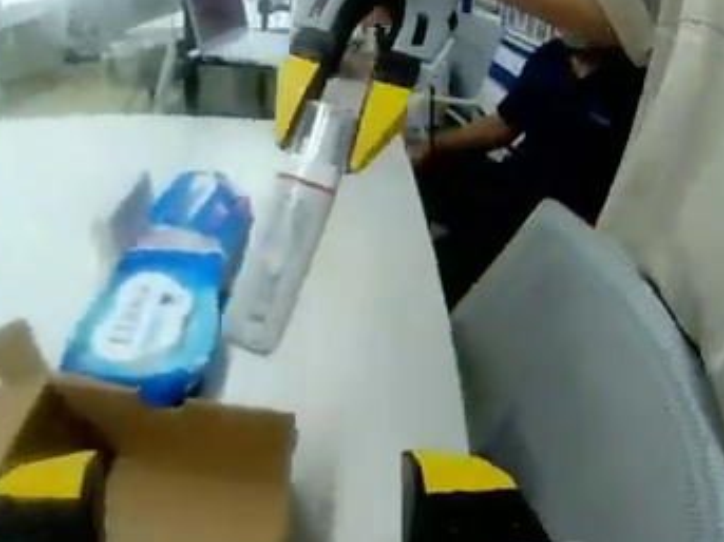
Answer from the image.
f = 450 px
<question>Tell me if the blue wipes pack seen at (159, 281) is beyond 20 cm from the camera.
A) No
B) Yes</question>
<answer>B</answer>
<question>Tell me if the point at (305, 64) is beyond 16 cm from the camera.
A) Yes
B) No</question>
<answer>A</answer>
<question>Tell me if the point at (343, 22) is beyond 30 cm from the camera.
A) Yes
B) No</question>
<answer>B</answer>
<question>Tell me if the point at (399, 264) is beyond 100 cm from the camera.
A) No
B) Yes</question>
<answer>A</answer>
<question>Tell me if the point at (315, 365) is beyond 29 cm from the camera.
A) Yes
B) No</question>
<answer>A</answer>
